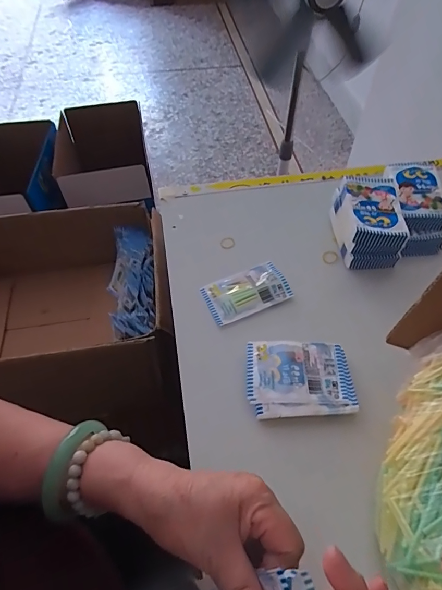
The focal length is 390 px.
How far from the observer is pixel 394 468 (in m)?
0.334

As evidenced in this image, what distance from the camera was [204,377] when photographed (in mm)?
435

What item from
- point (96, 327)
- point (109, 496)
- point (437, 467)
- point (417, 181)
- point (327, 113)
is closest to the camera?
point (109, 496)

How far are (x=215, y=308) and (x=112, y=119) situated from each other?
0.876 metres

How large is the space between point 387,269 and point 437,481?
0.952 ft

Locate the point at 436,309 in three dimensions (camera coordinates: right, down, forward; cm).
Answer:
(20.6, 1.4, 36.7)

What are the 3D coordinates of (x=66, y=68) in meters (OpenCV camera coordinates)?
(-0.900, -1.326, 2.271)

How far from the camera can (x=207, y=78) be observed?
223.7 cm

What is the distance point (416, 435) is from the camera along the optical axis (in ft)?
1.081

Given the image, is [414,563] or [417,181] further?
[417,181]

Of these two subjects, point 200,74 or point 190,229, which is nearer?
point 190,229

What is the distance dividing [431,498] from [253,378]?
18.3cm

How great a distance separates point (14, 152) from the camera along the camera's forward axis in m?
1.101

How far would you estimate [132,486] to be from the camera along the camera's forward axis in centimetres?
27.2

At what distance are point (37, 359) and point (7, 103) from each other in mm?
2071

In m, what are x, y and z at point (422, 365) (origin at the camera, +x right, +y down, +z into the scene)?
(0.186, 0.065, 0.354)

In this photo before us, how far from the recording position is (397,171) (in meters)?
0.555

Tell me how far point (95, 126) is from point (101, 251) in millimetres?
544

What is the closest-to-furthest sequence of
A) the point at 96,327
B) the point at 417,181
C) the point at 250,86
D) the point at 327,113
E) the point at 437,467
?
the point at 437,467 → the point at 417,181 → the point at 96,327 → the point at 327,113 → the point at 250,86

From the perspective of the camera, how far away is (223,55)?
240.9 centimetres

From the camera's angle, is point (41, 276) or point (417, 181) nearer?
point (417, 181)

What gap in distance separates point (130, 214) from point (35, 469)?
0.513 meters

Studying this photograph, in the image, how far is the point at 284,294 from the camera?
487mm
